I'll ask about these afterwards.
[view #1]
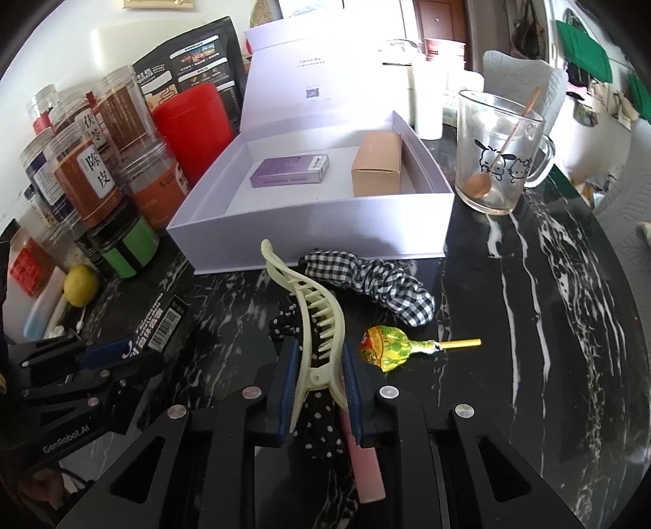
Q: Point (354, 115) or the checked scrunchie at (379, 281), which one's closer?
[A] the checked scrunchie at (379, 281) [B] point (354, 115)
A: A
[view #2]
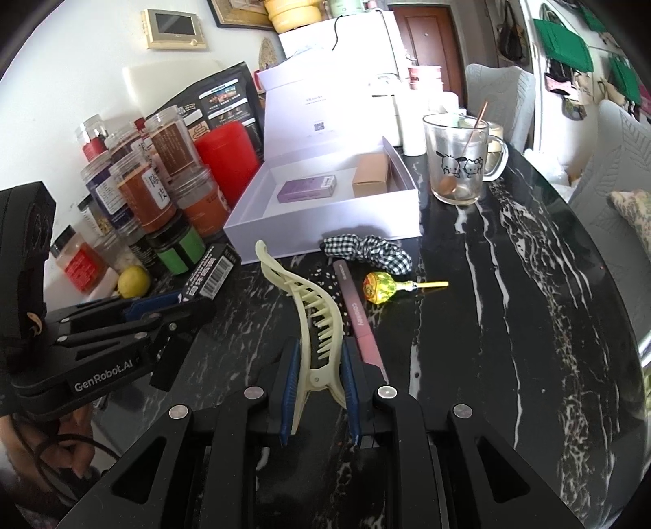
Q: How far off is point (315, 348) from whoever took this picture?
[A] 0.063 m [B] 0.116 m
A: B
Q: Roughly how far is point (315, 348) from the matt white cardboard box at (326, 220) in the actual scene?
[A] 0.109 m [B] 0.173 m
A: B
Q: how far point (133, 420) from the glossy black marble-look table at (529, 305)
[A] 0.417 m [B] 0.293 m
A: A
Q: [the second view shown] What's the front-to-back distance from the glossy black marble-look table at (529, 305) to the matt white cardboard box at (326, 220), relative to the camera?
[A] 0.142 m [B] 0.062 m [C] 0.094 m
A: C
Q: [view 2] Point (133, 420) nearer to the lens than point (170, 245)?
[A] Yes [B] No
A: A
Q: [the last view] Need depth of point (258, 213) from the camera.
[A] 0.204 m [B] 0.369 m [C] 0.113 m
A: B
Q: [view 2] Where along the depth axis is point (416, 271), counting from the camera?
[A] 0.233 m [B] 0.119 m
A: A
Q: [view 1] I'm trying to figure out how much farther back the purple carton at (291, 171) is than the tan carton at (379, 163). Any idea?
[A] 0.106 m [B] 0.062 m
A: B
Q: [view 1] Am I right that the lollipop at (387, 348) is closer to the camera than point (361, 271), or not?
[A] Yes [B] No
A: A
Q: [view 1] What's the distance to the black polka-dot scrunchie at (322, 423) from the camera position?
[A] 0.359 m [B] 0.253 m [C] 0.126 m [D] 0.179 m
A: C
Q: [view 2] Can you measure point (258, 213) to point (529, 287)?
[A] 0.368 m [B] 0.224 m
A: A
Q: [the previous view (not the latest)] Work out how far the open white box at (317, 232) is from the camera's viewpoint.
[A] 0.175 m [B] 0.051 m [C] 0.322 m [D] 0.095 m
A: A
